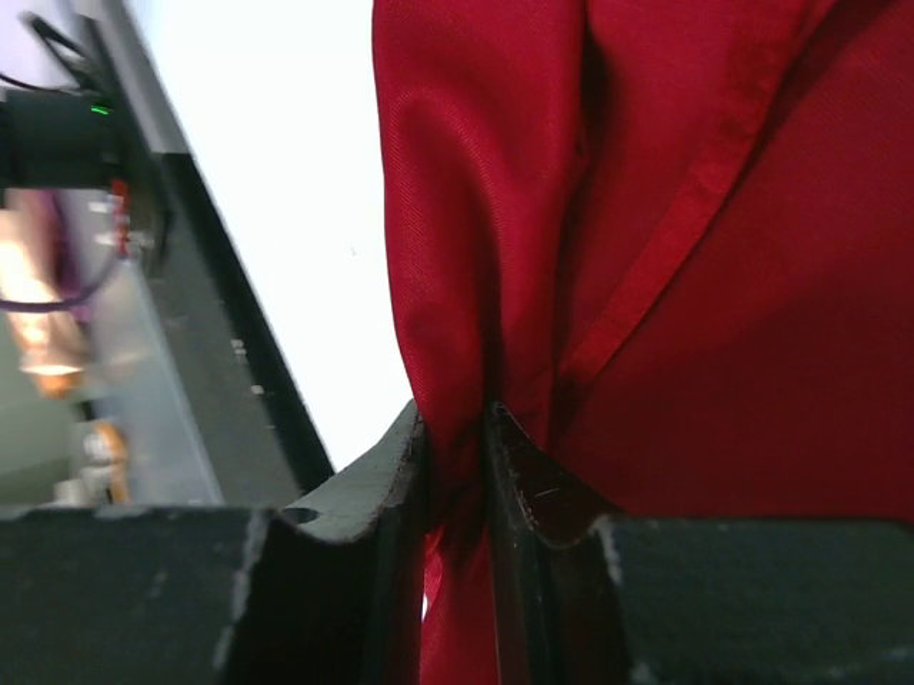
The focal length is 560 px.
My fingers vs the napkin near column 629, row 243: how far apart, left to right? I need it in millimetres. Estimate: 36 millimetres to the right.
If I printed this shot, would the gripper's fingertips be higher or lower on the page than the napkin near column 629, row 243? In the shot, the gripper's fingertips appear lower than the napkin near column 629, row 243.
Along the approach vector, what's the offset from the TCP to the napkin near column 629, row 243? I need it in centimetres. About 1 centimetre along the axis.
